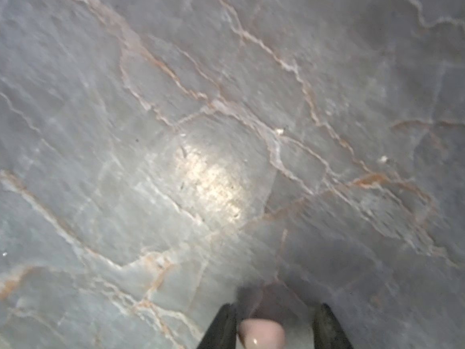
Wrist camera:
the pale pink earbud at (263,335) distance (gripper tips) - 0.5 cm.
